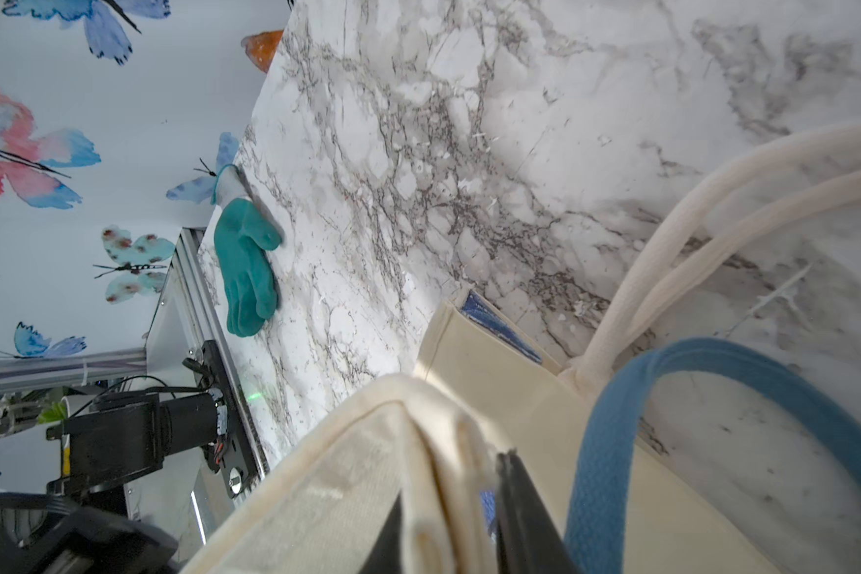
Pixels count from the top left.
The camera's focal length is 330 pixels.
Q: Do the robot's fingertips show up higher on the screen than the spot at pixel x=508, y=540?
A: yes
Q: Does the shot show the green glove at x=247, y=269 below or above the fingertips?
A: above
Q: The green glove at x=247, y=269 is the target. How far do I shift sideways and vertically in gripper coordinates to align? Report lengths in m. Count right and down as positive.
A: [-0.262, 0.070]
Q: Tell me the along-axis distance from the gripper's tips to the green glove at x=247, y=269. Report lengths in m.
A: 0.309
